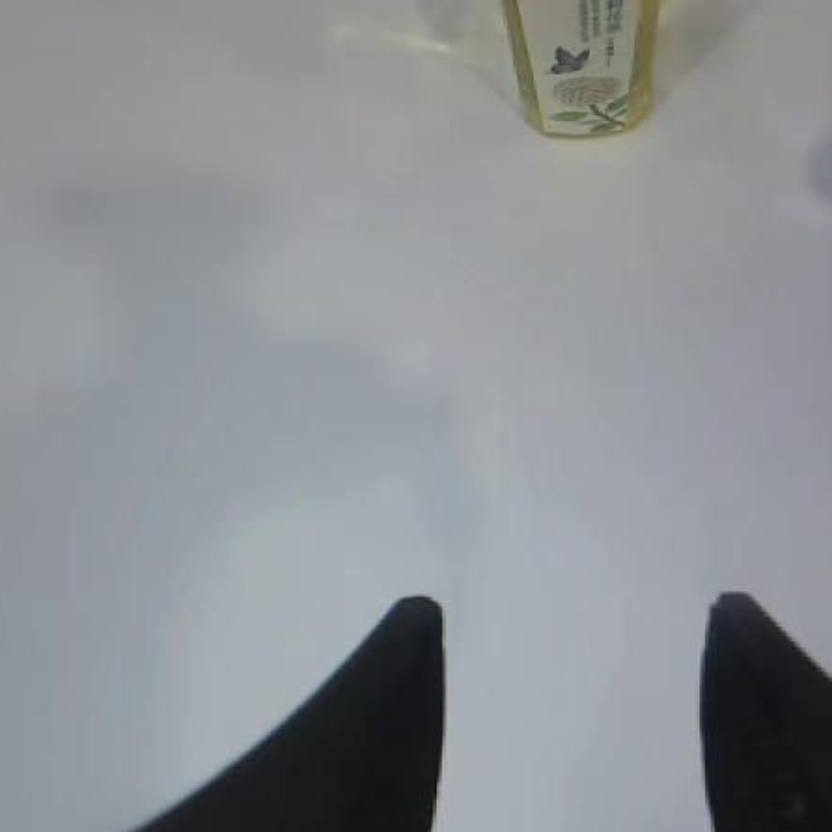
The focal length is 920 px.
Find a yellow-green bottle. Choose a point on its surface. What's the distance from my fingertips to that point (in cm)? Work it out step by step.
Where the fingertips would meet: at (572, 659), depth: about 12.0 cm
Yellow-green bottle: at (581, 51), depth: about 35.3 cm
Forward = object depth - fingertip depth = 35.3 - 12.0 = 23.3 cm
Right of the fingertips: about 0.8 cm
Down from the fingertips: about -17.2 cm
Distance = sqrt(forward^2 + right^2 + down^2) = sqrt(23.3^2 + 0.8^2 + (-17.2)^2) = 29.0 cm
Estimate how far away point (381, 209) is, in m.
0.43
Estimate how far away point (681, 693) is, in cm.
39.3
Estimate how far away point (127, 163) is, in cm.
44.1
